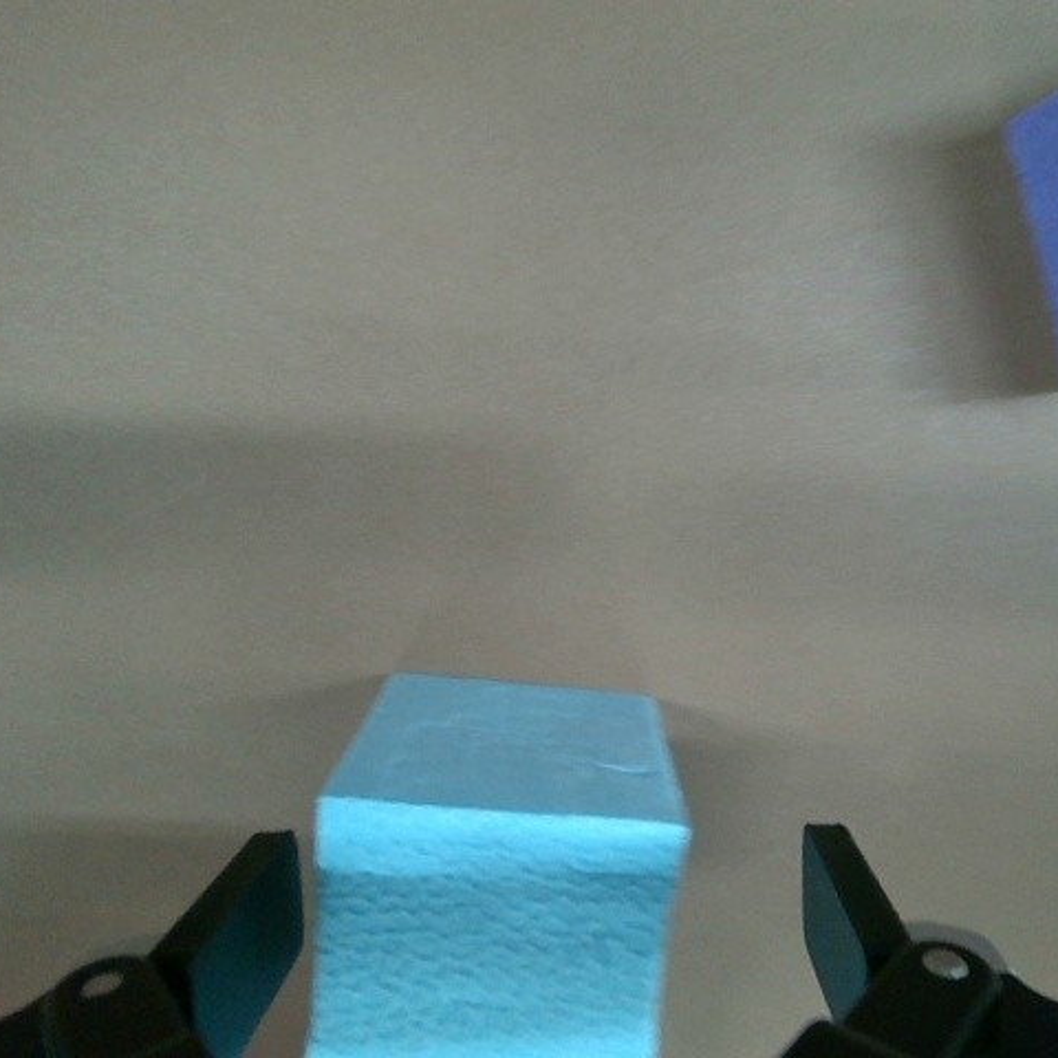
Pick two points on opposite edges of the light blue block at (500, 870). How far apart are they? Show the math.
Real size ≈ 5.4 cm
Edge pixels: (318, 864), (679, 877)
Size in the image = √((679 − 318)² + (877 − 864)²) = 361 px
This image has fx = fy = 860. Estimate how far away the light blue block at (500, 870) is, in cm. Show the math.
Distance = focal length × real size ÷ size in the image = 860 × 5.4 ÷ 361 = 12.9 cm
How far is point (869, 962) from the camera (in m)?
0.113
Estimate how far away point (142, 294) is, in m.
0.177
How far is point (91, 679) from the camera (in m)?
0.188
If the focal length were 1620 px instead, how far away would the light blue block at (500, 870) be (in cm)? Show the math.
Distance = focal length × real size ÷ size in the image = 1620 × 5.4 ÷ 361 = 24.2 cm
